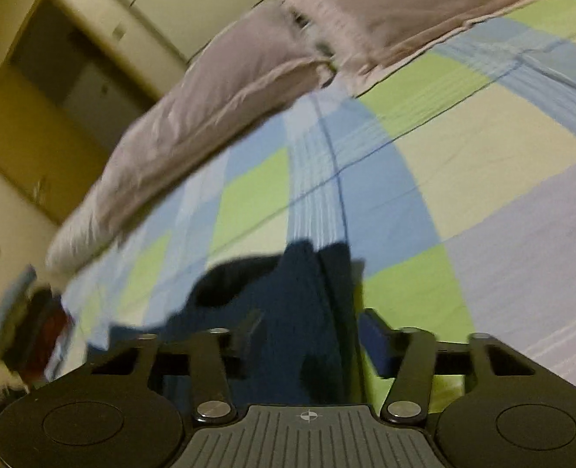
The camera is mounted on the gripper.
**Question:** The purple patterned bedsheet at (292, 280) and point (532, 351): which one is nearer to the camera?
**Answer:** I can't find the purple patterned bedsheet in this picture.

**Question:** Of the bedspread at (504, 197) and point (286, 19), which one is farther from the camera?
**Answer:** Point (286, 19)

